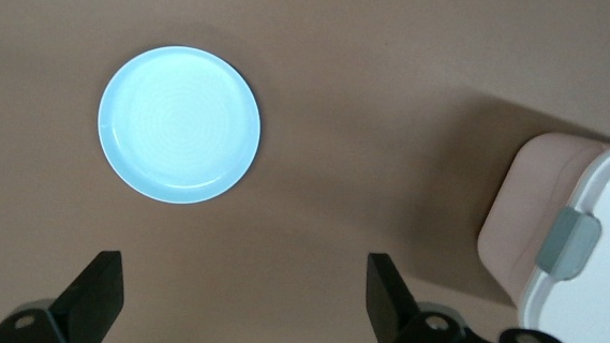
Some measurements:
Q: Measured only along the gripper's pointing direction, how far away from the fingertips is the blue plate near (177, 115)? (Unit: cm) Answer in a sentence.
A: The fingertips would come level with the blue plate near (177, 115) after a forward move of 33.4 centimeters.
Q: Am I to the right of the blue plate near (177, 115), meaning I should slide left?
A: yes
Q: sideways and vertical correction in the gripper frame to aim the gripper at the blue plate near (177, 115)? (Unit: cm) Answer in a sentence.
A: The alignment correction needed for the blue plate near (177, 115) in the tool frame is 10.1 centimeters to the left and 3.8 centimeters up.
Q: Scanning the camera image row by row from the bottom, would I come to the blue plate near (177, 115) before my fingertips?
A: No.
